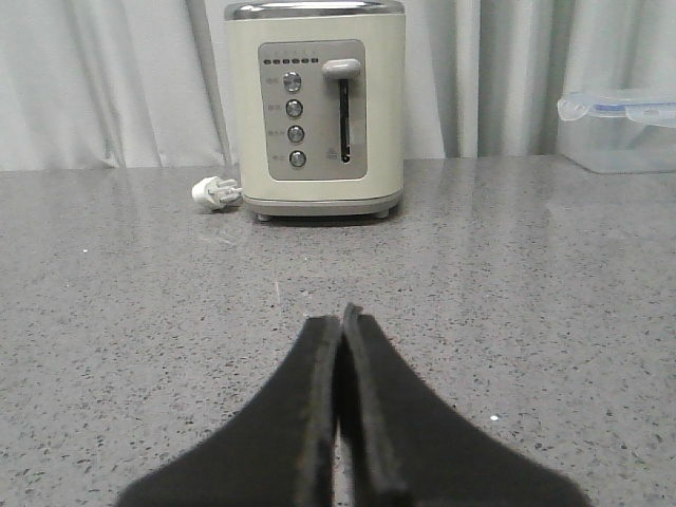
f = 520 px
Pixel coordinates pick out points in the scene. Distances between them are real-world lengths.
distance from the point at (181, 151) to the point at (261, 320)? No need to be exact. The distance is about 44 cm.
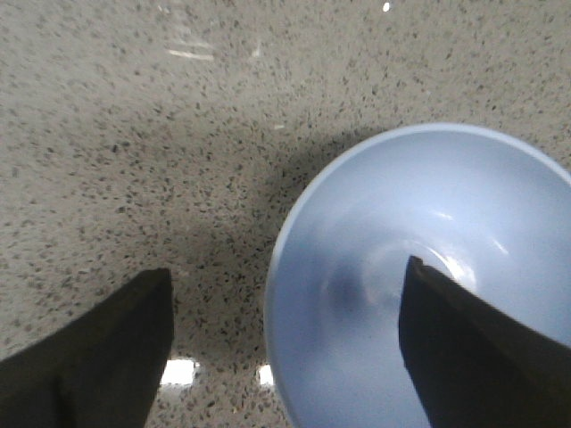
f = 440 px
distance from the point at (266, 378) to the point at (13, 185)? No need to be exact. The distance is about 14 cm.
